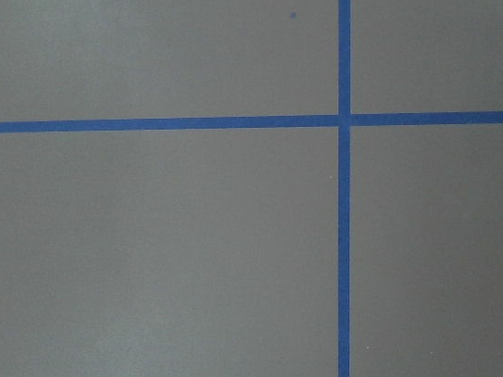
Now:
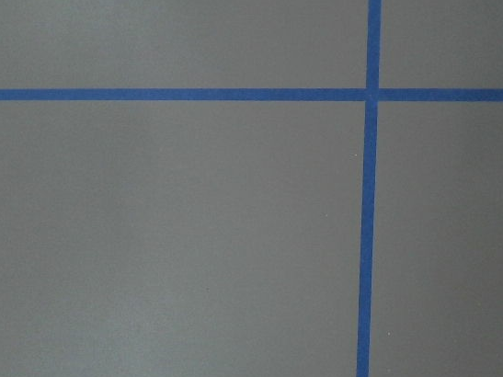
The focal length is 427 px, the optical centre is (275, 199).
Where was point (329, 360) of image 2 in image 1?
[312, 374]
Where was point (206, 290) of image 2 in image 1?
[193, 308]
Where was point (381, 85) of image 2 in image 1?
[352, 111]
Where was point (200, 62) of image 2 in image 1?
[183, 93]
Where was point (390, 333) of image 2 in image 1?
[369, 345]
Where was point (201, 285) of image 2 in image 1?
[189, 304]
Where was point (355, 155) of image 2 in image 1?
[331, 177]
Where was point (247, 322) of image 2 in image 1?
[233, 338]
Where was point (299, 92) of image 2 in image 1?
[276, 119]
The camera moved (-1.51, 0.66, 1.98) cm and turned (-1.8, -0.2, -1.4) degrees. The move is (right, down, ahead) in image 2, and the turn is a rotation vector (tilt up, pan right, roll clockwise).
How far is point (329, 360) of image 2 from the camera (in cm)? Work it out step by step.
In image 1: (312, 374)
Lens distortion: small
Corrected for the turn = (312, 374) rotated by (1.8, 0.2, 1.4) degrees = (309, 359)
Shift in x = 309 − 329 = -20 px
Pixels from centre = 309 − 275 = 34 px
Depth = (focal length × move right − pixels from centre × move ahead) / shift = (427 × (-1.51) − 34 × 1.98) / (-20) = (-644.77 − 67.32) / (-20) = -712.09 / (-20) = 35.6 cm
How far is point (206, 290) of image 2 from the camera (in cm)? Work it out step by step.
In image 1: (193, 308)
Lens distortion: small
Corrected for the turn = (193, 308) rotated by (1.8, 0.2, 1.4) degrees = (193, 292)
Shift in x = 193 − 206 = -13 px
Pixels from centre = 193 − 275 = -82 px
Depth = (focal length × move right − pixels from centre × move ahead) / shift = (427 × (-1.51) − (-82) × 1.98) / (-13) = (-644.77 − (-162.36)) / (-13) = -482.41 / (-13) = 37.1 cm
